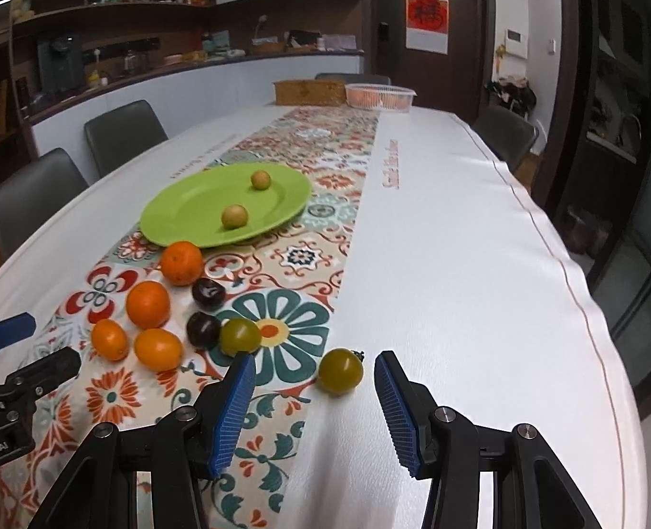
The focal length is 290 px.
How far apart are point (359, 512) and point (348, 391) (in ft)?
0.245

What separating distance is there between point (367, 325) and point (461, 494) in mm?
171

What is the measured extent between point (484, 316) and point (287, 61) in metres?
2.042

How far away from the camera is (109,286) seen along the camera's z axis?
24.6 centimetres

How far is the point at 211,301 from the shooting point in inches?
8.41

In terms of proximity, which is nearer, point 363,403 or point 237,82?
point 363,403

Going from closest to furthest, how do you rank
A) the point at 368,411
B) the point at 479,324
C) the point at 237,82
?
the point at 368,411
the point at 479,324
the point at 237,82

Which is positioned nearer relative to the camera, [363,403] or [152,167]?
[363,403]

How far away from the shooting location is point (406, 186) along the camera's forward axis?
404 mm

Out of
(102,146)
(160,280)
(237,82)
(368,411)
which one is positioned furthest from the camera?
(237,82)

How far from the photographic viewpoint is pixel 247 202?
356 mm

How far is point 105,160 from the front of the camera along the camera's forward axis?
834mm

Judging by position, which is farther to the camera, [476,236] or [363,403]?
[476,236]

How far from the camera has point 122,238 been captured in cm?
31.5

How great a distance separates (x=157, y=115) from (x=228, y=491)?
1.528m

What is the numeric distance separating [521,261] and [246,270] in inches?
11.56

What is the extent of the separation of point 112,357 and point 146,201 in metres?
0.306

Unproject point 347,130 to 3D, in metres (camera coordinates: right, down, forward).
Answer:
(0.055, -0.321, 0.654)

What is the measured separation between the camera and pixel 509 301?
0.763 feet

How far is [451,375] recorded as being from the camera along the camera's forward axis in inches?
7.10

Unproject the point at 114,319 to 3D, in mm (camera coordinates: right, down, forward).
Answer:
(-191, 47, 213)

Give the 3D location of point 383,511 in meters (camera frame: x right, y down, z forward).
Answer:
(0.033, 0.131, 0.114)

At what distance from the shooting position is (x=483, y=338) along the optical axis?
0.666 ft
